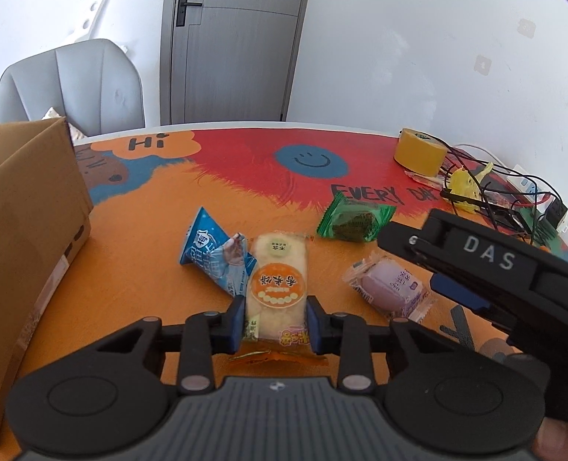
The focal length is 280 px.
Check whether the distance from the camera to the point at (265, 339) exceeds 0.3 m.
a: No b: Yes
a

Which has the lower depth value, the point at (247, 182) or the point at (268, 364)?
a: the point at (247, 182) b: the point at (268, 364)
b

Which one is farther, camera-wise: the point at (161, 300) or the point at (106, 168)?
a: the point at (106, 168) b: the point at (161, 300)
a

From the camera's point of view, is the point at (178, 84) or the point at (145, 181) farther away?
a: the point at (145, 181) b: the point at (178, 84)
b

Estimate the real-world distance between the point at (247, 182) and the point at (161, 300).
a: 0.321 m b: 0.155 m c: 0.666 m
b

